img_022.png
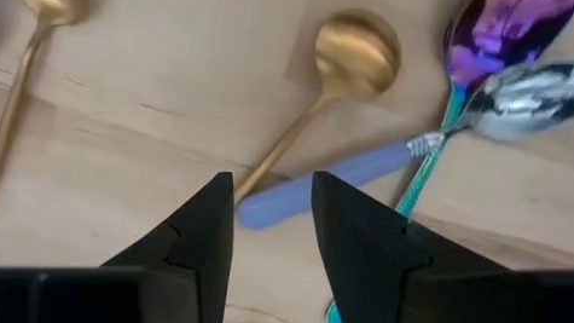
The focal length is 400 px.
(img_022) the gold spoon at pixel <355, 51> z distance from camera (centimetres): 17.3
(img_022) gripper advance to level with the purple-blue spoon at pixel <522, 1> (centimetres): 6.1
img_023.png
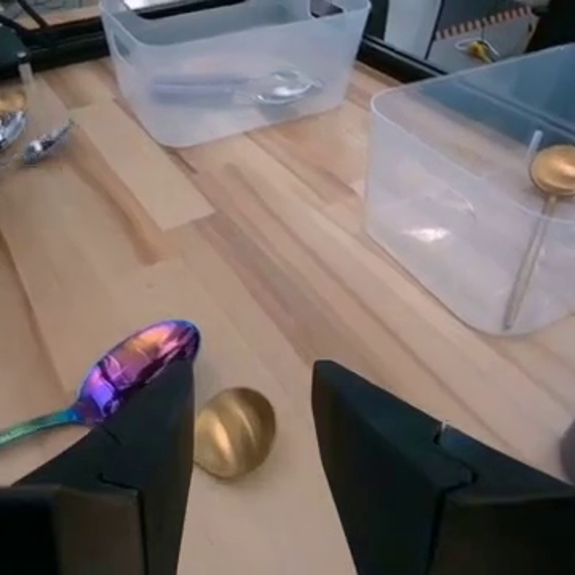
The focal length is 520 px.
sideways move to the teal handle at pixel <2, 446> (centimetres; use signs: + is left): +10.5
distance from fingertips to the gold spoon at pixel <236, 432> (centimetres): 11.3
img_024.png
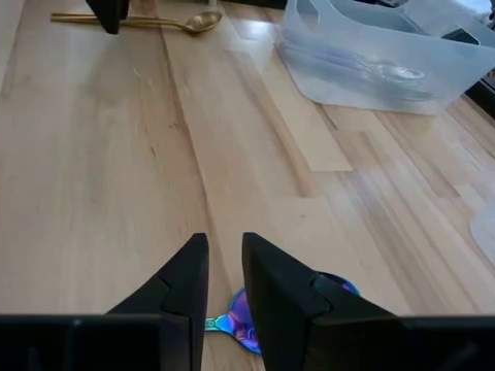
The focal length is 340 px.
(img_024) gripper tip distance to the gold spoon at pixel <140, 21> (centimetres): 32.7
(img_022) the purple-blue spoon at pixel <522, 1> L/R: right
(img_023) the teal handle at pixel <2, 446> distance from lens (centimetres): 23.2
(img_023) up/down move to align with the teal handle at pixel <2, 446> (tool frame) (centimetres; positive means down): +9.2
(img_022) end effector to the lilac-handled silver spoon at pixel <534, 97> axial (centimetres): 5.7
